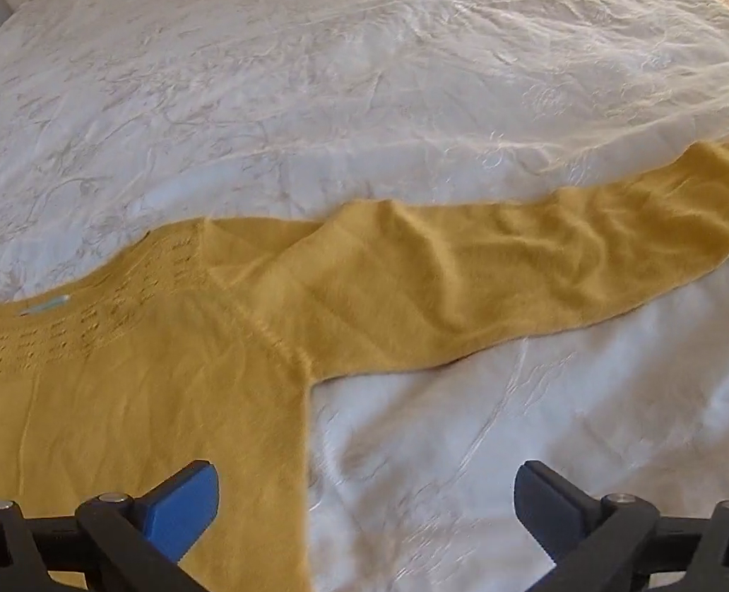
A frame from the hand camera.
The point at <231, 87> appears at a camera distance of 58.8 cm.
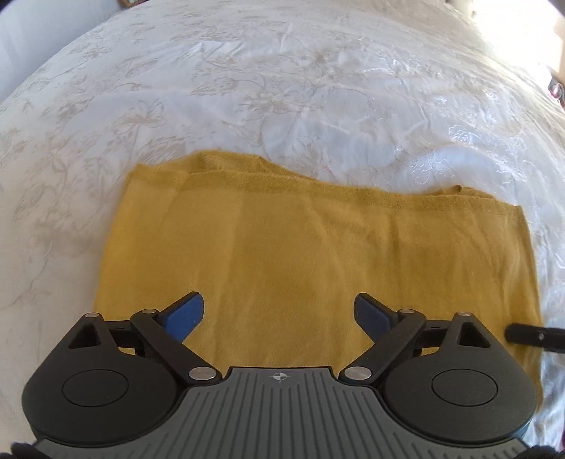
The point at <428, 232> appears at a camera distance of 20.6 cm.
